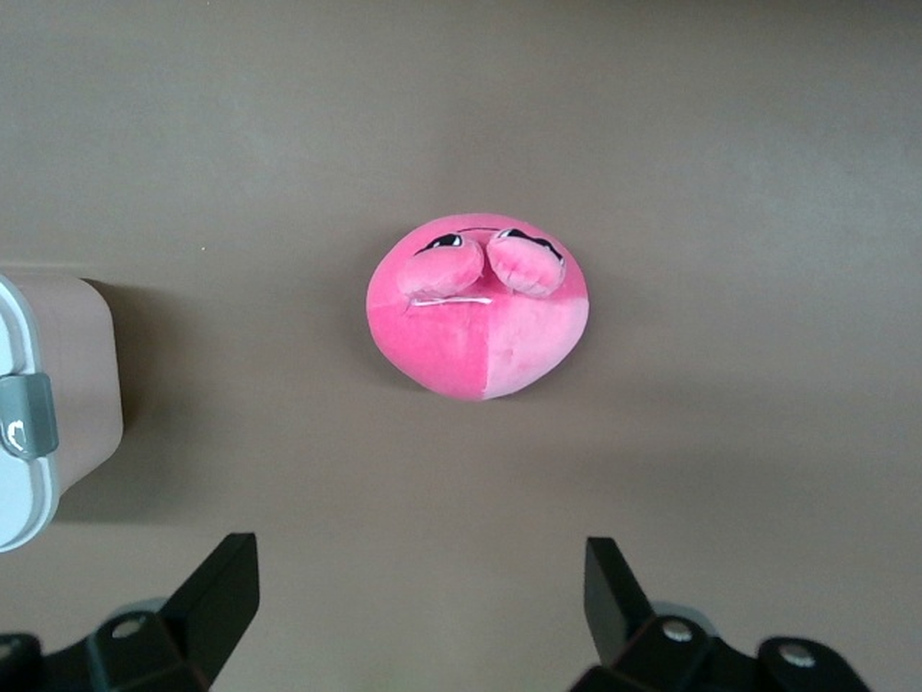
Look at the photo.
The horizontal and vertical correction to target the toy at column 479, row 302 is 0.02 metres to the right and 0.06 metres up.
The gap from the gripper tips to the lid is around 0.40 metres.
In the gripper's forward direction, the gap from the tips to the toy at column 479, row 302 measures 0.25 metres.
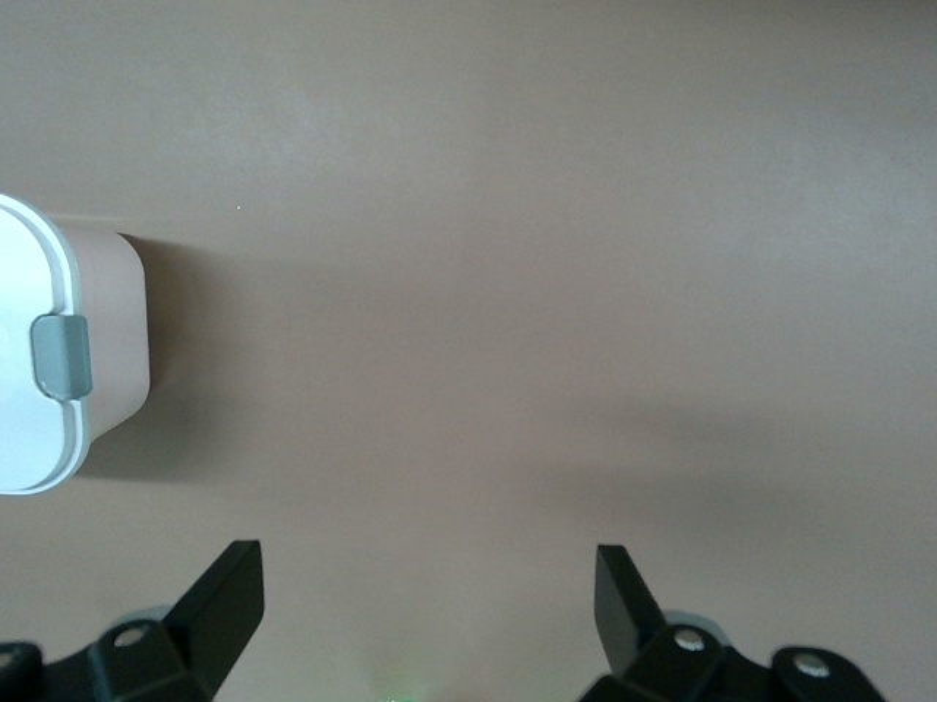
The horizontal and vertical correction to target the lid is 0.30 metres to the left and 0.05 metres up.
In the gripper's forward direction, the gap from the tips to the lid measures 0.26 metres.
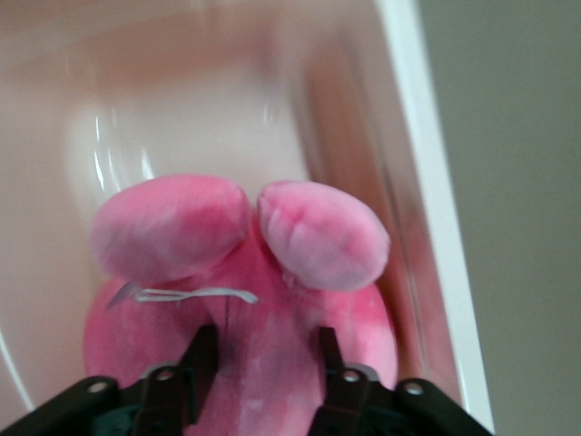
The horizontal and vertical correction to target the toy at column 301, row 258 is 0.01 metres to the right and 0.05 metres up.
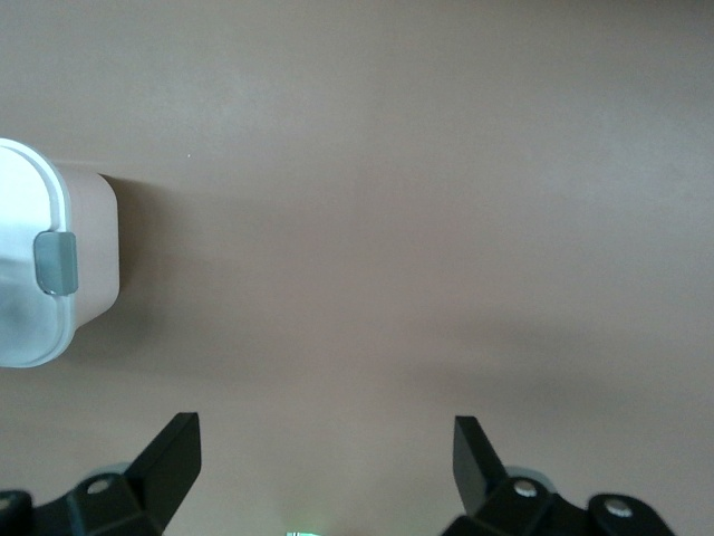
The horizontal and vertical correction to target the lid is 0.30 metres to the left and 0.05 metres up.
